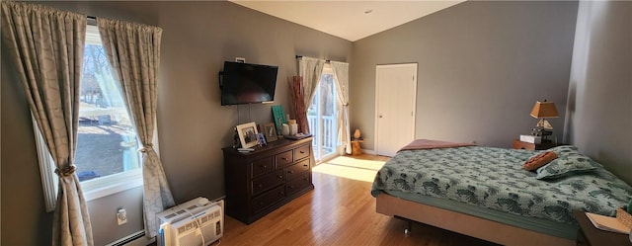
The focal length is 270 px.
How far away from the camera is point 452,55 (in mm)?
4625

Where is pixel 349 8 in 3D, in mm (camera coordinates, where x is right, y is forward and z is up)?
(454, 3758, 1571)

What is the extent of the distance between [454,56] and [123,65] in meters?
4.61

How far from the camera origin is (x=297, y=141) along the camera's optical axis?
11.5 ft

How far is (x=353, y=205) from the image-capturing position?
3264 mm

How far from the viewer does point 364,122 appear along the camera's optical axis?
18.7 feet

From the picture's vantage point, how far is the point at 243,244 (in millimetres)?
2504

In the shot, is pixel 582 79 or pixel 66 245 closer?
pixel 66 245

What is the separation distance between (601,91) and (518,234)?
162cm

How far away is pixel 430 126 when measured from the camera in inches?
197

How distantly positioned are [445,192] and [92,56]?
9.93 ft

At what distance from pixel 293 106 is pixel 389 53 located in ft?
7.52

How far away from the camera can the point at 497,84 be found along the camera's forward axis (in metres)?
4.34

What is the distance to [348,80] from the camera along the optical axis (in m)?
5.44

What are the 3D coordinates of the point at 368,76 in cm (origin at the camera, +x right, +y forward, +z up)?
(106, 548, 93)

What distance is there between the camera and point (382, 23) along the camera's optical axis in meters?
4.73

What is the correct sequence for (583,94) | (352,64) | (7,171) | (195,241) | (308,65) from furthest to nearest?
(352,64) > (308,65) > (583,94) > (195,241) > (7,171)

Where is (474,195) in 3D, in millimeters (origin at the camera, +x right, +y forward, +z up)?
(1270, 2195, -577)

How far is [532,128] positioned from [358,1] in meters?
3.23

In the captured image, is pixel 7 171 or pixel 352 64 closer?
pixel 7 171

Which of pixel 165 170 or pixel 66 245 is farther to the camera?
pixel 165 170

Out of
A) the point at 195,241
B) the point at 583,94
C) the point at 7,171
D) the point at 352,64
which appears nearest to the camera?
the point at 7,171

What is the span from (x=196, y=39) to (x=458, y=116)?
4.22m
